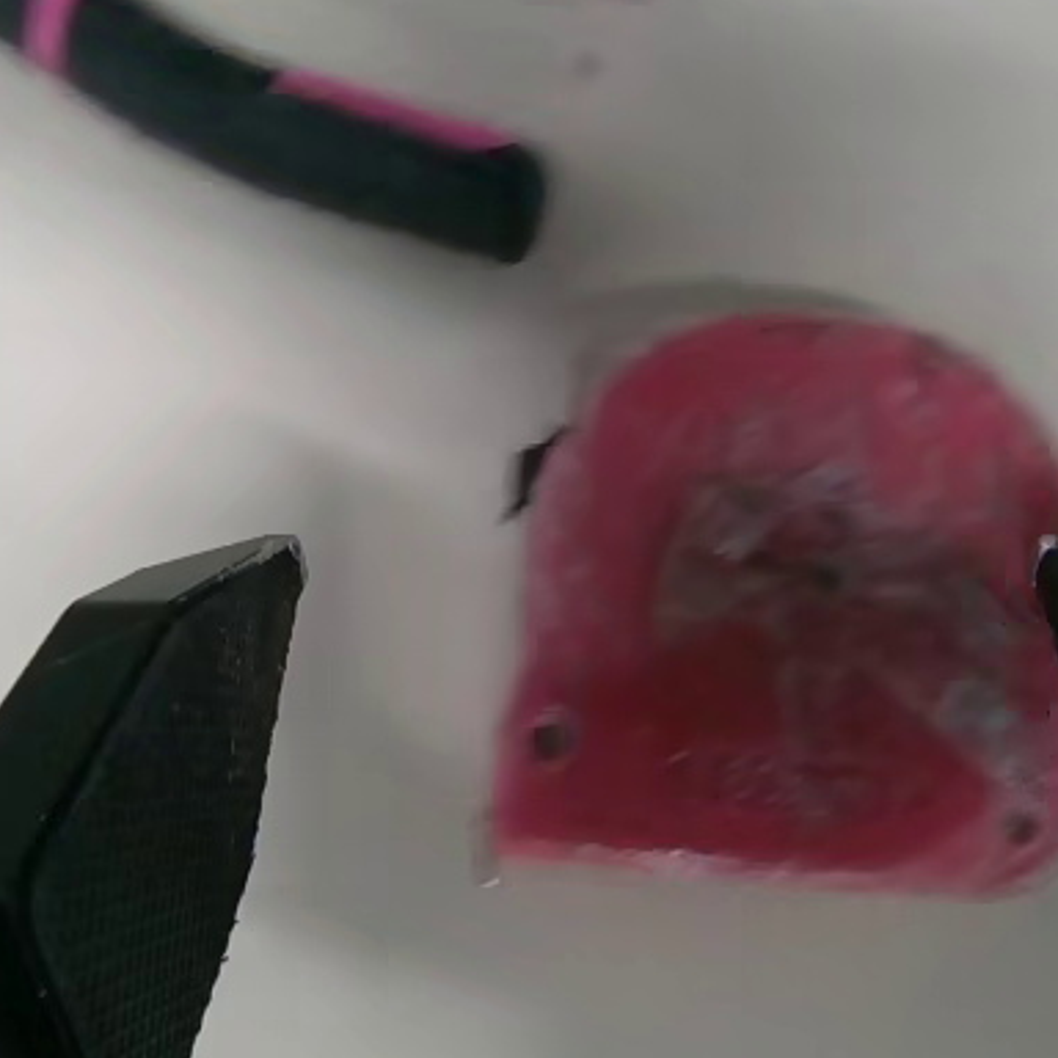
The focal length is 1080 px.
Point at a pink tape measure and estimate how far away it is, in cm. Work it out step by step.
Position in the image: (789, 599)
Edges: (780, 874), (828, 314)
Apparent size = sqrt((828 - 780)**2 + (874 - 314)**2) = 562 px
Actual size ~ 5.3 cm
Distance = focal length * actual size / apparent size = 1080 * 5.3 / 562 = 10.2 cm
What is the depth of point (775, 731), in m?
0.10
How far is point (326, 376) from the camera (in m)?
0.12
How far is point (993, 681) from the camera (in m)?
0.10
